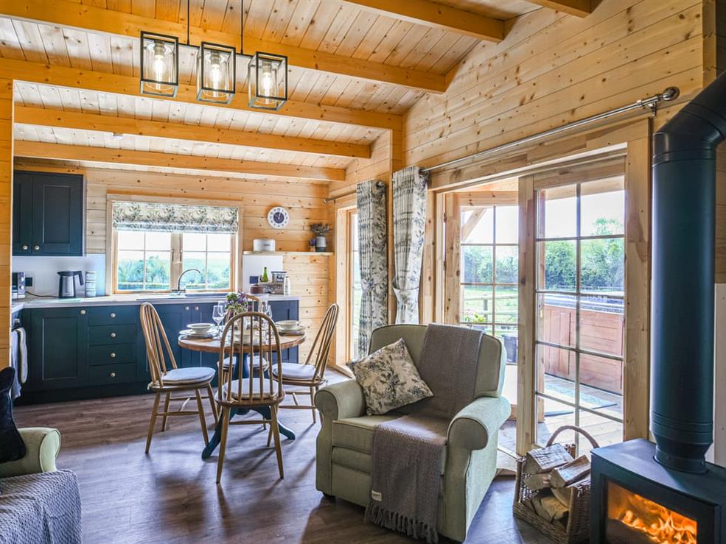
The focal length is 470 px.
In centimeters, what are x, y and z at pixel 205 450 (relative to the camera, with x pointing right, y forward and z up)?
(-111, 327, -126)

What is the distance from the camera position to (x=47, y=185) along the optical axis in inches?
186

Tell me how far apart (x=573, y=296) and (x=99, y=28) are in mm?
3196

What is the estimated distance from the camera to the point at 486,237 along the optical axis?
3925 millimetres

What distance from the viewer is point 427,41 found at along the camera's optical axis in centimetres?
336

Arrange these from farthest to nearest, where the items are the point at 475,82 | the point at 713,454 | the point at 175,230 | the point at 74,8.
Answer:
1. the point at 175,230
2. the point at 475,82
3. the point at 74,8
4. the point at 713,454

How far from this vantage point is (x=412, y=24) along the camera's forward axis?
3.18 meters

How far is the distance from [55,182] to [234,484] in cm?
374

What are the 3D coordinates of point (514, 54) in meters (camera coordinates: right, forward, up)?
(1.00, 3.06, 1.43)

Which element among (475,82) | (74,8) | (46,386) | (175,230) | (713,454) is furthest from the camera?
(175,230)

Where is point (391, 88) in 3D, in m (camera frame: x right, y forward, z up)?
(0.24, 3.95, 1.56)

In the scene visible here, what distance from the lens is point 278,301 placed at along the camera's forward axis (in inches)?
213

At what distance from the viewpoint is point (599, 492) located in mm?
1989

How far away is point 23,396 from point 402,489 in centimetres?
397

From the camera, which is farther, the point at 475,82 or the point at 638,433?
the point at 475,82

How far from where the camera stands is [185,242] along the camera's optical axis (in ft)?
18.8

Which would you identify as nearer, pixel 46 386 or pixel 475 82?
pixel 475 82

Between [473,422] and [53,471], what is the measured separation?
6.17 ft

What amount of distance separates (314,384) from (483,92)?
2.52m

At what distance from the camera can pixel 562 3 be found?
2.42 meters

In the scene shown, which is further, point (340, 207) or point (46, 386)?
point (340, 207)

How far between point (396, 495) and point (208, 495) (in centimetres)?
114

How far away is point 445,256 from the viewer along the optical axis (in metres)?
3.98
